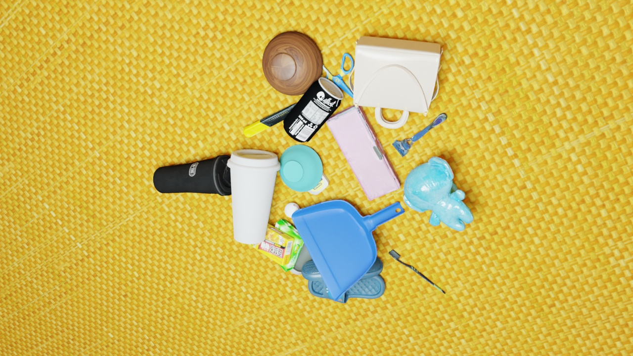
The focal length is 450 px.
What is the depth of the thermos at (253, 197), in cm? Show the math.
Edges: (253, 149), (253, 244)
Actual size parallel to the image plane ≈ 24.1 cm
Apparent size = 244 - 149 = 95 px
Depth = focal length * actual size / apparent size = 450 * 24.1 / 95 = 114.2 cm
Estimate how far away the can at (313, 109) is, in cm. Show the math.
Edges: (334, 83), (290, 136)
Actual size parallel to the image plane ≈ 16.1 cm
Apparent size = sqrt((334 - 290)^2 + (136 - 83)^2) = 69 px
Depth = focal length * actual size / apparent size = 450 * 16.1 / 69 = 105.0 cm
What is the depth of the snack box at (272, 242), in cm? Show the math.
Edges: (258, 243), (287, 263)
Actual size parallel to the image plane ≈ 9.6 cm
Apparent size = sqrt((287 - 258)^2 + (263 - 243)^2) = 35 px
Depth = focal length * actual size / apparent size = 450 * 9.6 / 35 = 123.4 cm
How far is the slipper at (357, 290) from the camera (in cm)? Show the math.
Edges: (309, 291), (385, 286)
Actual size parallel to the image plane ≈ 20.5 cm
Apparent size = sqrt((385 - 309)^2 + (291 - 286)^2) = 76 px
Depth = focal length * actual size / apparent size = 450 * 20.5 / 76 = 121.4 cm
